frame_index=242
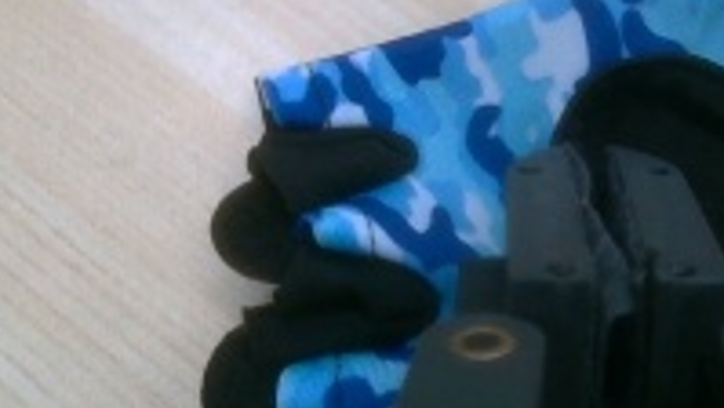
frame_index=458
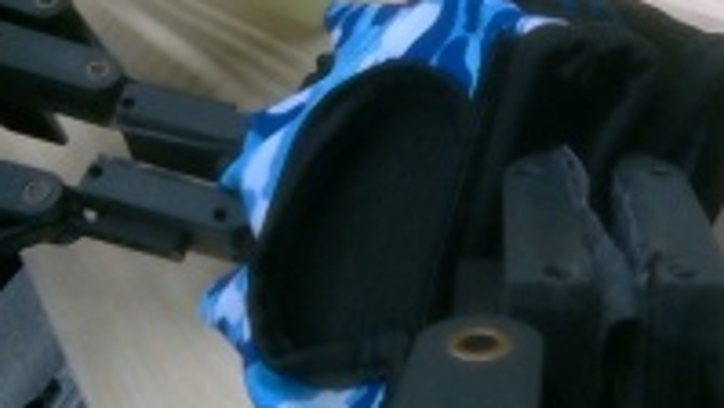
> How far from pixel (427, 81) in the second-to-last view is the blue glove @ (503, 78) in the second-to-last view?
About 0.009 meters.
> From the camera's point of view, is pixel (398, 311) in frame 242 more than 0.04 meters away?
Yes.
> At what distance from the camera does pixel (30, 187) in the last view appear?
The depth is 0.178 meters.
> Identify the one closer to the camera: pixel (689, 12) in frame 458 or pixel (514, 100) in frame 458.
Going with pixel (514, 100) in frame 458.
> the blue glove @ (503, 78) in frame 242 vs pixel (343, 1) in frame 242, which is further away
Pixel (343, 1) in frame 242 is farther.
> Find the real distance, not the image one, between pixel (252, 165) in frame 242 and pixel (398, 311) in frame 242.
My estimate is 0.026 meters.
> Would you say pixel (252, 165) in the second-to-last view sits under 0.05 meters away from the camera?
No.
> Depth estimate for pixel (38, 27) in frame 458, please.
Pixel (38, 27) in frame 458 sits about 0.196 meters away.
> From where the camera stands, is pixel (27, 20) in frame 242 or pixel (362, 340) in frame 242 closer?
Pixel (362, 340) in frame 242 is closer.
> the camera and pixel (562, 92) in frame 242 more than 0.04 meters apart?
Yes.
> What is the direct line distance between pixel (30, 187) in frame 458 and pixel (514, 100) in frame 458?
Straight line: 0.120 meters.
